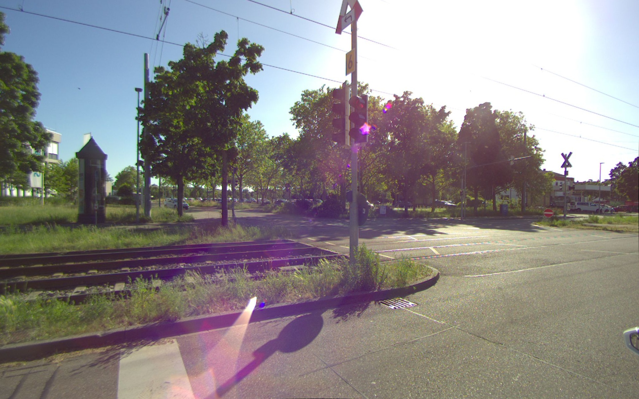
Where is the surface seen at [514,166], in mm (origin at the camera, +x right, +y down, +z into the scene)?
(25513, -4502, 43507)

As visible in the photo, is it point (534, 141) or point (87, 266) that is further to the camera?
point (534, 141)

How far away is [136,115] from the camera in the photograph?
874 inches

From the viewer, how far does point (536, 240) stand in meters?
13.1

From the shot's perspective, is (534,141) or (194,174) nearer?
(194,174)

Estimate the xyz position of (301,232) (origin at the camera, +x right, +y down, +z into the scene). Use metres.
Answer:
(-0.97, 1.35, 15.17)

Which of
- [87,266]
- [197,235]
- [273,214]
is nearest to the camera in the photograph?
[87,266]

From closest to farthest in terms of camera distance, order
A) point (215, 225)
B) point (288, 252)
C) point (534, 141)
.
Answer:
1. point (288, 252)
2. point (215, 225)
3. point (534, 141)

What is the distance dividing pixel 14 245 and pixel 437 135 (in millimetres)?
34282

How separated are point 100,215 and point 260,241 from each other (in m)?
15.3

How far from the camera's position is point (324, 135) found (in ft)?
104

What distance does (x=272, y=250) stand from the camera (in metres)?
10.1

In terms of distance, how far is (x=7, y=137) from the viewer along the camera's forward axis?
19322 mm

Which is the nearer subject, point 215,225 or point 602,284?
point 602,284

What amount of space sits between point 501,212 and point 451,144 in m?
11.2

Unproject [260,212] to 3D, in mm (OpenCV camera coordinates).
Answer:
(-6717, 1103, 36029)

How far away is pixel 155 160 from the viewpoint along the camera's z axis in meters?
26.4

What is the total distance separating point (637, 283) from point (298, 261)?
23.4ft

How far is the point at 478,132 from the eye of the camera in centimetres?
4095

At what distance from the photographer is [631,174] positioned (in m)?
73.2

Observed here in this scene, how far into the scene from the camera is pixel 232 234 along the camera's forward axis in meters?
12.7

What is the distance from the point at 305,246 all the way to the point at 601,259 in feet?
27.4

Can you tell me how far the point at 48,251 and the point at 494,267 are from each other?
11.8m
